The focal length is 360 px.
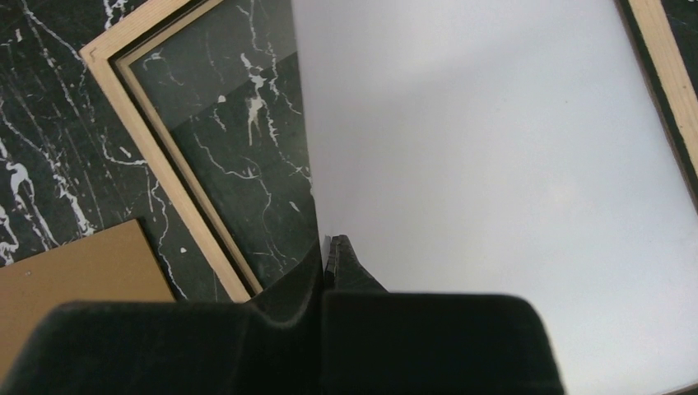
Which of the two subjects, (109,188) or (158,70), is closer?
(158,70)

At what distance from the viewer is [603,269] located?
252mm

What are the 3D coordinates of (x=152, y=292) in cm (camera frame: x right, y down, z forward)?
(-16.6, 7.7, 29.8)

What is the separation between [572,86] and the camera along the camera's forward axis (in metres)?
0.229

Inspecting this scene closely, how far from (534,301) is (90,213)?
0.358 meters

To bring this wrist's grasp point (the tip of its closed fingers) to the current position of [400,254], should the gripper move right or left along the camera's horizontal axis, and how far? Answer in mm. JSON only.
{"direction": "right", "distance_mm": 46}

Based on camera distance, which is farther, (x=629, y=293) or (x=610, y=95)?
(x=629, y=293)

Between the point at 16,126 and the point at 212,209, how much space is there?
174 mm

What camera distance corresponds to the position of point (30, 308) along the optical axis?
316mm

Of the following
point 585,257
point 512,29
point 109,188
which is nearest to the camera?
point 512,29

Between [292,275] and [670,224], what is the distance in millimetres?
274

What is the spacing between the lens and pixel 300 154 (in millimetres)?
263

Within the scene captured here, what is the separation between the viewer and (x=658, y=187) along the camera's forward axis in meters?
0.236

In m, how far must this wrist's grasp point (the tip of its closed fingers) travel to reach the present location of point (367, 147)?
0.118

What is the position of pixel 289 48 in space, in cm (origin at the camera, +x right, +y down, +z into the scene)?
(-4.2, -10.7, 24.8)

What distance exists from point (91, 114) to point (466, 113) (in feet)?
0.921

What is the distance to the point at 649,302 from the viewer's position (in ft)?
0.831

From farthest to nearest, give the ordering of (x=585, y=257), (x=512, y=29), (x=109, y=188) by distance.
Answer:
(x=109, y=188), (x=585, y=257), (x=512, y=29)

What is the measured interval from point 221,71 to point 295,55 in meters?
0.056

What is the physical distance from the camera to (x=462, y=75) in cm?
23.5

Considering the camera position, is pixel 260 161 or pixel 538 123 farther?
pixel 260 161

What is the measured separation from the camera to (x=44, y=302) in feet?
1.027

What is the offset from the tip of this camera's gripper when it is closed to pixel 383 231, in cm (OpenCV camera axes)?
(3.2, 0.5, 11.4)

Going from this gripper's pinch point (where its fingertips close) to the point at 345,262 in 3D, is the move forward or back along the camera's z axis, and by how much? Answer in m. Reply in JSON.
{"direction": "back", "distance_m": 0.041}

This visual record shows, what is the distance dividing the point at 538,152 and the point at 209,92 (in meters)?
0.236

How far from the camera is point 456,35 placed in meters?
0.230

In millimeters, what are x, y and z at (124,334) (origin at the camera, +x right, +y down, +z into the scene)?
(-20, 12, 31)
